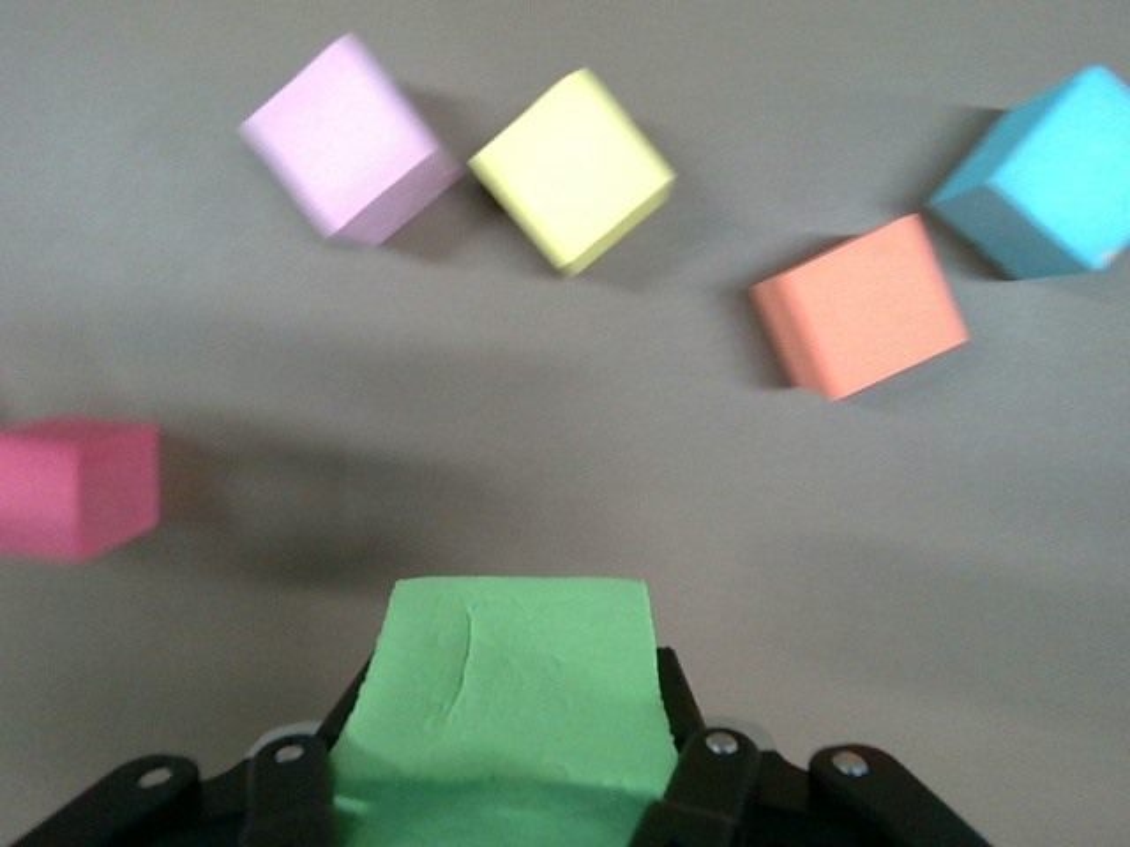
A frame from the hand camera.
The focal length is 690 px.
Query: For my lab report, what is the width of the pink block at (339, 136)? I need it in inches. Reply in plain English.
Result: Around 2.6 in across.
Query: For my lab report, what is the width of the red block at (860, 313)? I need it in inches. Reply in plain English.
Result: Around 3.1 in across.
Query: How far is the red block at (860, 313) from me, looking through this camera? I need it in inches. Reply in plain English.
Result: It's 11.5 in away.
